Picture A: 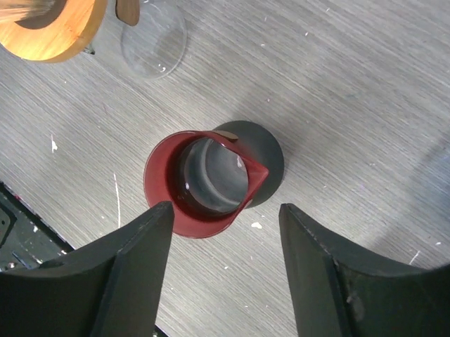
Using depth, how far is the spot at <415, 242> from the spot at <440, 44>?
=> about 177 millimetres
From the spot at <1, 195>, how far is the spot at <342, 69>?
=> about 472 millimetres
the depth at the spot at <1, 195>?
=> about 434 millimetres
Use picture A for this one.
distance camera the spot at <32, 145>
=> about 407 millimetres
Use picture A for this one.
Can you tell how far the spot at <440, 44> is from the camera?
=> about 255 millimetres
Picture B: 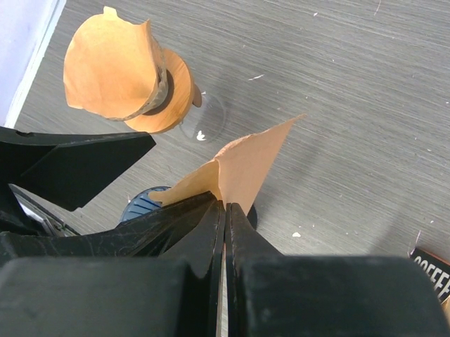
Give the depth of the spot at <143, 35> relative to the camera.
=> about 273 millimetres
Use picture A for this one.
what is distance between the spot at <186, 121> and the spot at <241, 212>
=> about 116 millimetres
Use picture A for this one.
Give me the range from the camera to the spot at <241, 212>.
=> about 329 millimetres
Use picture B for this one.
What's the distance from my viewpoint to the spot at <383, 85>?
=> about 407 millimetres
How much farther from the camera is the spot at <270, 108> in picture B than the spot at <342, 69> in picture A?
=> 173 millimetres
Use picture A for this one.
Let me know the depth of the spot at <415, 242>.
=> about 279 millimetres
